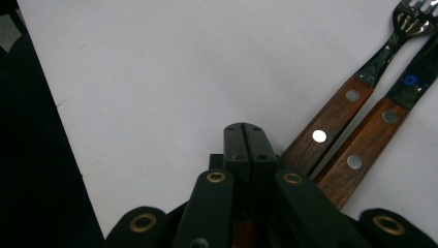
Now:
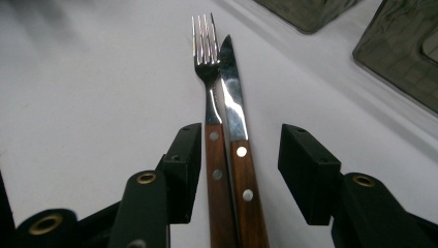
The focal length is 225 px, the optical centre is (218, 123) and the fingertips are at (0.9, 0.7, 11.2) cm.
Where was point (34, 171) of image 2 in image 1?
[102, 126]
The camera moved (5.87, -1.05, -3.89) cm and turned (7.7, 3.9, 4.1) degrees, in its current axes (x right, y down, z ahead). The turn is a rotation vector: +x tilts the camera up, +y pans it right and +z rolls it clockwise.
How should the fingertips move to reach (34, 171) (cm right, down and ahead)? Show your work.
Match in image 1: (102, 126)
Lens distortion: small
Corrected for the turn = (102, 126) rotated by (-7.7, -3.9, -4.1) degrees = (82, 167)
Shift in x = 82 - 34 = 48 px
Pixels from centre = 82 - 218 = -136 px
Depth = (focal length · move right - pixels from centre · move ahead) / shift = (225 · 5.87 - (-136) · (-3.89)) / 48 = (1320.75 - 529.04) / 48 = 791.71 / 48 = 16.5 cm
Right of the camera = (x - centre x) · depth / focal length = (34 - 218) · 16.5 / 225 = -13.5 cm
Down from the camera = (y - centre y) · depth / focal length = (171 - 123) · 16.5 / 225 = 3.5 cm
Offset = (right, down, depth) - fingertips = (-13.5, 3.5, 16.5) - (0.9, 0.7, 11.2) = (-14.4, 2.8, 5.3) cm
Between the fingers? no
